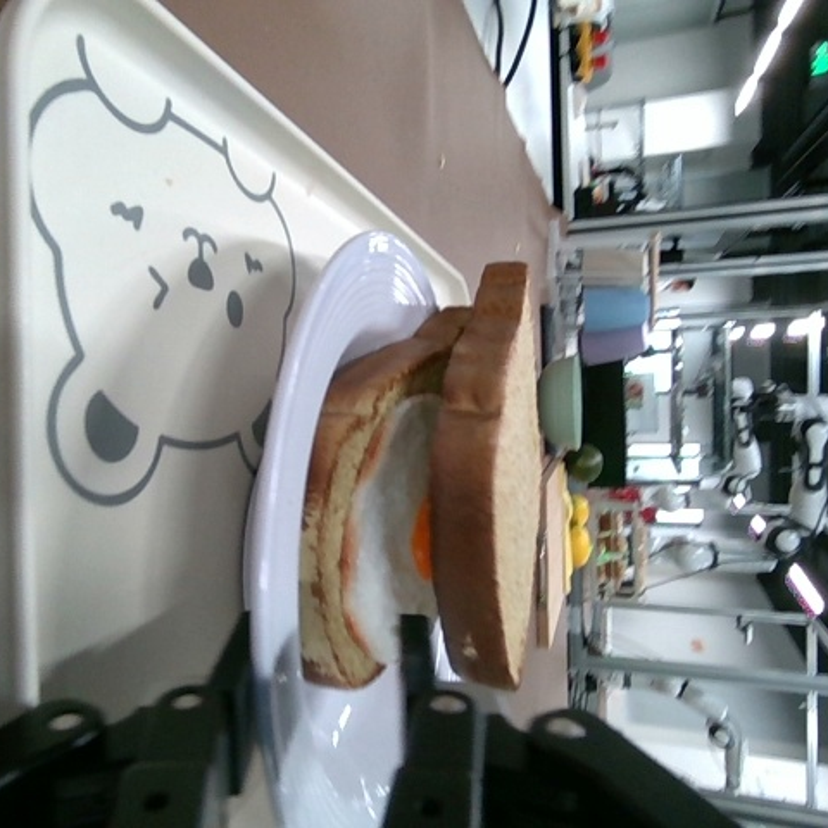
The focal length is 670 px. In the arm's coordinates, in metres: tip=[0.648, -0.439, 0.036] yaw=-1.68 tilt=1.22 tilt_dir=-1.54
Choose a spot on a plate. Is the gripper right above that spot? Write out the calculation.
Plate: pixel (361, 301)
Going straight down, the gripper lands at: (198, 659)
Gap right in the image ≈ 0.040 m
Gap up in the image ≈ 0.102 m
Image right, in the arm's axes = (cos(yaw), sin(yaw)) = (cos(-1.68), sin(-1.68)) = (-0.109, -0.994)
Image up, in the arm's axes = (-sin(yaw), cos(yaw)) = (0.994, -0.109)
Move = gap right × image right + gap up × image up = 0.040 × (-0.109, -0.994) + 0.102 × (0.994, -0.109) = (0.097, -0.051) m
New position = tip + move = (0.648, -0.439) + (0.097, -0.051) = (0.745, -0.490) m
Distance to move = √(0.097² + (-0.051)²) = 0.110 m
Lined up (within 0.02 m)? 0.110 ≥ 0.02, so no
